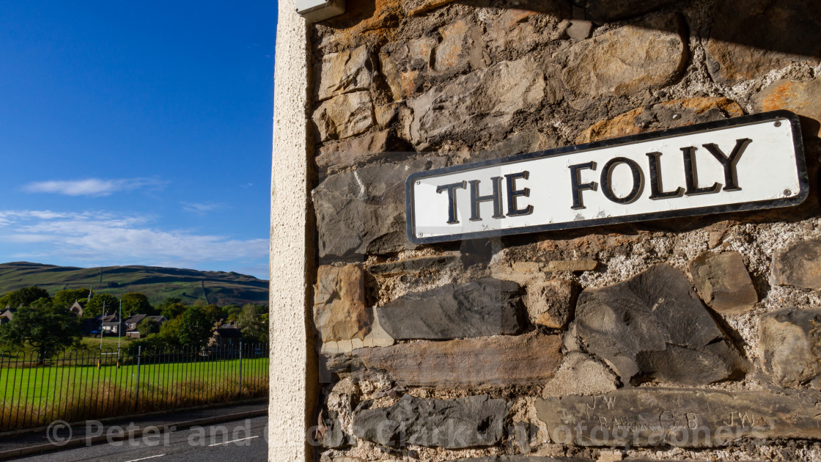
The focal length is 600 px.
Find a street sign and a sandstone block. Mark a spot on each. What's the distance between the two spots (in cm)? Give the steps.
Street sign: at (615, 180), depth ≈ 111.9 cm
Sandstone block: at (462, 361), depth ≈ 123.4 cm
Offset in the image plane ≈ 45.4 cm
Depth offset = 123.4 - 111.9 = 11.5 cm
Straight-line distance = √(offset in the image plane² + depth offset²) = √(45.4² + 11.5²) = 46.8 cm
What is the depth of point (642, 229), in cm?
111.5
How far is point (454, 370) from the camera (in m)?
1.24
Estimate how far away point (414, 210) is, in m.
1.30
